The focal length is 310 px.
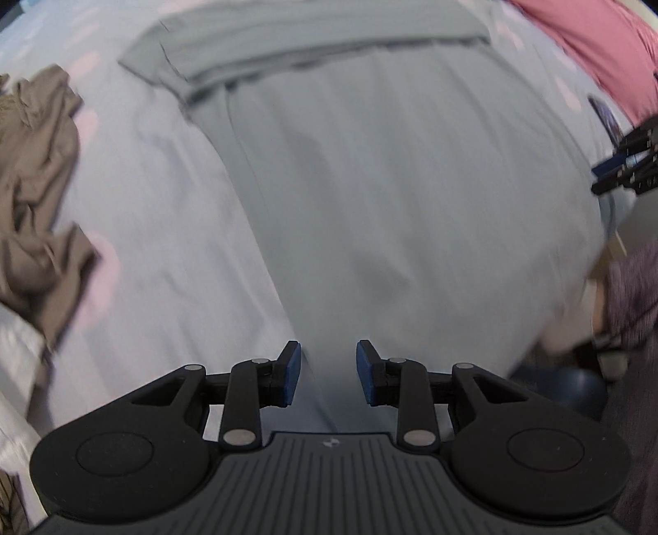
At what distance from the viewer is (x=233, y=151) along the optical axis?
195 mm

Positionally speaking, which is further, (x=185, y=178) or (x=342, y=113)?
(x=342, y=113)

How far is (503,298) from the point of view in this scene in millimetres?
197

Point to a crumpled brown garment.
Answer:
[37, 185]

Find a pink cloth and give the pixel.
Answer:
[596, 45]

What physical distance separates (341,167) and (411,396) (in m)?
0.168

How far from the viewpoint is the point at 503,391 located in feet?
0.246

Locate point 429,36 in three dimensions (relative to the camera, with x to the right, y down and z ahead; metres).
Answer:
(0.120, -0.289, 0.277)

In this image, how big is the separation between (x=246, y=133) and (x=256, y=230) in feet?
0.256

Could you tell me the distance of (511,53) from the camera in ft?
1.016

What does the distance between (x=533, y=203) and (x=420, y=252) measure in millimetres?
135

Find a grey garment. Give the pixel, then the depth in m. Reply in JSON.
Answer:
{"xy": [391, 206], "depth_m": 0.203}

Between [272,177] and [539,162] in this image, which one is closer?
[272,177]

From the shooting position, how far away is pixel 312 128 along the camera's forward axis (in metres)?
0.210

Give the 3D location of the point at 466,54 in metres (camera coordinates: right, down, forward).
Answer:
(0.168, -0.271, 0.281)

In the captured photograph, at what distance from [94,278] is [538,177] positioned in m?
0.378

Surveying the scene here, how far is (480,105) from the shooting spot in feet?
0.822

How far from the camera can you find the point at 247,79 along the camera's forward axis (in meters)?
0.214

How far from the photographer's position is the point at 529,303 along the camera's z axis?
0.655 ft

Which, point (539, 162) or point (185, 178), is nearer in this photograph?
point (185, 178)
